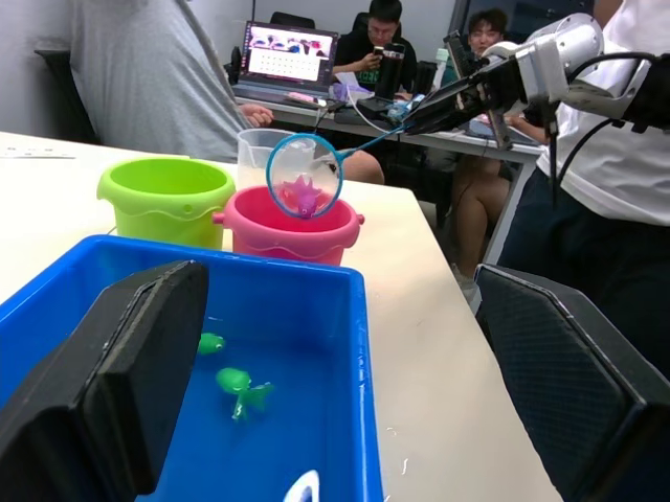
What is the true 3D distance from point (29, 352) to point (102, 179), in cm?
17.7
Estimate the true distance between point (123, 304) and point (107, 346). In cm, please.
1.0
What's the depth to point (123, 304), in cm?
6.7
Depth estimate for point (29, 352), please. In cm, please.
22.5
